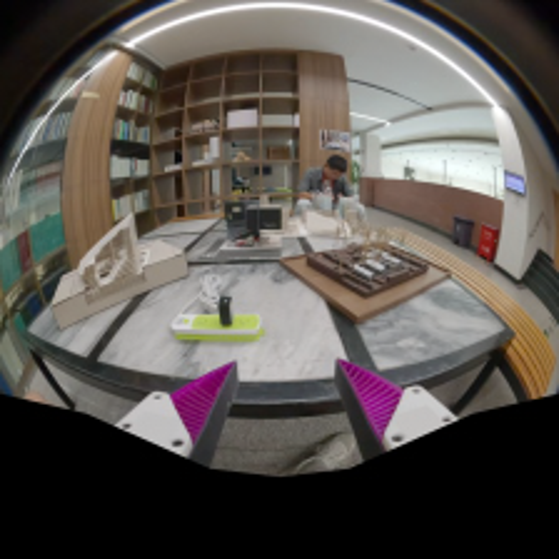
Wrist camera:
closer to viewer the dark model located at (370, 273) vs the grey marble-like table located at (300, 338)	the grey marble-like table
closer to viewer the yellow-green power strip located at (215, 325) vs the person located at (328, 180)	the yellow-green power strip
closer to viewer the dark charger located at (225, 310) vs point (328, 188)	the dark charger located at (225, 310)
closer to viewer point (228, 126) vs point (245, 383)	point (245, 383)
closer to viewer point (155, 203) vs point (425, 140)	point (155, 203)
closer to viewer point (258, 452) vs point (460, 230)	point (258, 452)
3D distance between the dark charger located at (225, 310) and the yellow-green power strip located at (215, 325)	0.05 m
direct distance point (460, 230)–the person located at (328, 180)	3.34 m
